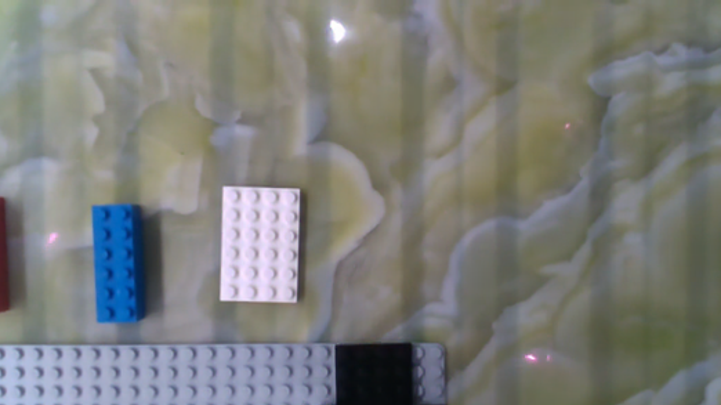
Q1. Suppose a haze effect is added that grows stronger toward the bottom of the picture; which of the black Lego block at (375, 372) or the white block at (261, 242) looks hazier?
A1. the black Lego block

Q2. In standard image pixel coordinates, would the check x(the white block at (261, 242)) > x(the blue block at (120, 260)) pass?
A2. yes

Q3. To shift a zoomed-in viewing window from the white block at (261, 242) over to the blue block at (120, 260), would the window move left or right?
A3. left

